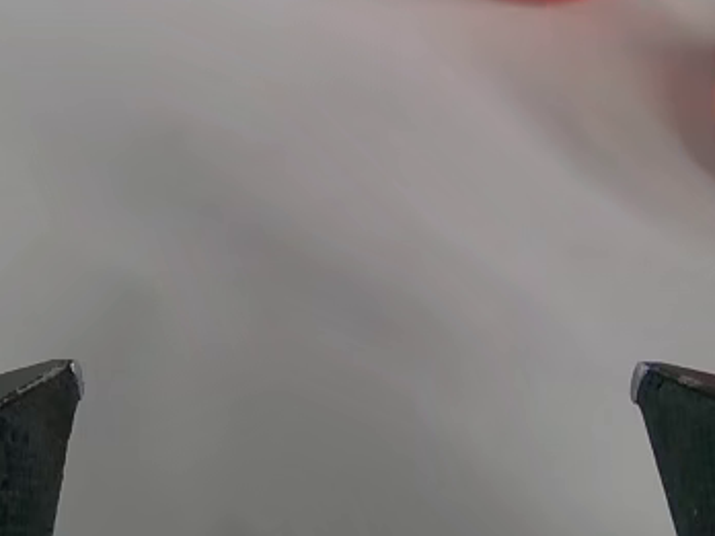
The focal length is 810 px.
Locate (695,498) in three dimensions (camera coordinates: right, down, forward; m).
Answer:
(0.037, 0.025, 0.090)

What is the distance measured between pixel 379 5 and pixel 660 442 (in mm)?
158

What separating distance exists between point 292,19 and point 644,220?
102 millimetres

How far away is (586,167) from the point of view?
0.704ft

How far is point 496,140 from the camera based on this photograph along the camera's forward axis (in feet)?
0.687

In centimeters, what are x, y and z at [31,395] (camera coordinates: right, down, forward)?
(-3.4, 1.3, 8.2)

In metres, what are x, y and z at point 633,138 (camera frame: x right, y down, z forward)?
(0.073, -0.034, 0.226)

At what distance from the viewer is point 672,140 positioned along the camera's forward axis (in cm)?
23.0

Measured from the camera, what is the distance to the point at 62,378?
0.093 m

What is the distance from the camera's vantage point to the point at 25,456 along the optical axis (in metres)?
0.079

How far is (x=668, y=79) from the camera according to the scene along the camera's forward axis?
244 mm

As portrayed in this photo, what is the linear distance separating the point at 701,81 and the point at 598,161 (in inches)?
2.18

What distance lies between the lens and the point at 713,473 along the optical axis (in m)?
0.087

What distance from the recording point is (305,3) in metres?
0.216

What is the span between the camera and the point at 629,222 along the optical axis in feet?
0.682
